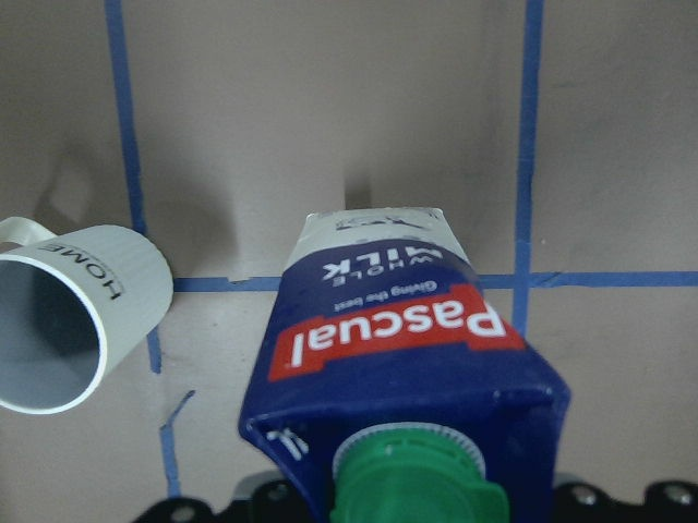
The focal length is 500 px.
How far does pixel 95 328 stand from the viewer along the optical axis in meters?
0.34

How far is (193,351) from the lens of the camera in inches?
13.64

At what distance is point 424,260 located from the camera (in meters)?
0.16

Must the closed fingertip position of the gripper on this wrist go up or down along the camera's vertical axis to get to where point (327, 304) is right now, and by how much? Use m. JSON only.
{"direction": "up", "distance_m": 0.047}

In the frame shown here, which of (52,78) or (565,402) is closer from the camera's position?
(565,402)

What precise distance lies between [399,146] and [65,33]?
20.9cm

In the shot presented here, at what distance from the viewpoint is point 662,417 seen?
1.139ft

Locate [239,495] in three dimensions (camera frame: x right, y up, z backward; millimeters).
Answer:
(-86, -177, -374)

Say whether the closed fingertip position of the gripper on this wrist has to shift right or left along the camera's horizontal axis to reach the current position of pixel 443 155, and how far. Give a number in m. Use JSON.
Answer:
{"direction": "right", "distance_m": 0.043}

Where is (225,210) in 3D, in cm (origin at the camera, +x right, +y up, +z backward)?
(-8.3, 3.0, -32.1)

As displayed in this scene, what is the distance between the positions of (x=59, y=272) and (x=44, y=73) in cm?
14.6

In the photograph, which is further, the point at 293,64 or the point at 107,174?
the point at 107,174

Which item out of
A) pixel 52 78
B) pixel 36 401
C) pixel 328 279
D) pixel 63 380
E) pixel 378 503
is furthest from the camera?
pixel 52 78

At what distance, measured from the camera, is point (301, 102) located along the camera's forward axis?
0.30 metres

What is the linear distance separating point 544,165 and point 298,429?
25.3 cm

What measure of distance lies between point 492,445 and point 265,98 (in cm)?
25.0

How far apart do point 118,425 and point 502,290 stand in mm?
287

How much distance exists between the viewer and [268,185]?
12.43 inches

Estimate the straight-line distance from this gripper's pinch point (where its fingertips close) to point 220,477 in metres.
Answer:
0.26

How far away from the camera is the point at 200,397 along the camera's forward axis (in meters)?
0.35

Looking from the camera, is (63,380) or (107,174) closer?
(63,380)

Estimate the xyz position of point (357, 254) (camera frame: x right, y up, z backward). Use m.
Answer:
(0.001, 0.001, -0.178)

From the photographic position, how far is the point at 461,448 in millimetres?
111

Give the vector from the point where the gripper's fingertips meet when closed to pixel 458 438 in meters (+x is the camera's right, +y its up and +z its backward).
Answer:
(0.012, 0.020, 0.049)

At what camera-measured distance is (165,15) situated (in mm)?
293

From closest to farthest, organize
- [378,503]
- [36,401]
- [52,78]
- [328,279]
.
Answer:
[378,503] → [328,279] → [36,401] → [52,78]
